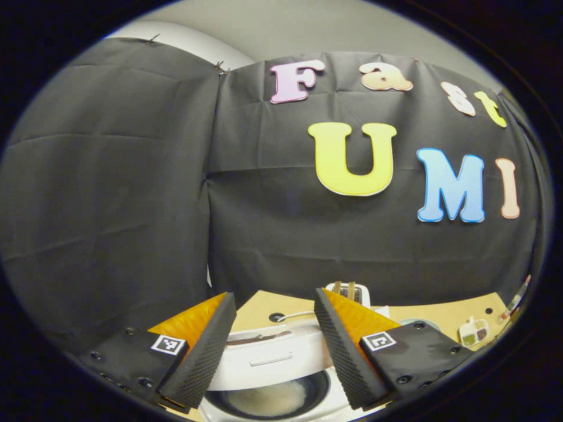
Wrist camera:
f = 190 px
In this picture, how far from the camera is pixel x=152, y=291? Reply in plain English. -> 0.572 m.
please estimate depth for pixel x=343, y=267
Reply in plain English. -> Pixel x=343, y=267 sits about 0.706 m away.
Depth estimate for pixel x=166, y=152, please. Reply in plain English. -> It's about 0.661 m away.
Which of pixel x=209, y=210 or pixel x=300, y=248 is the shorter distance from the camera? Reply in plain English. -> Pixel x=300, y=248, by the look of it.
How far does pixel x=277, y=207 lie from the point of view of this shot? Reply in plain English. -> 0.785 m.
is pixel x=307, y=85 closer than 1.1 m to the camera -> Yes.
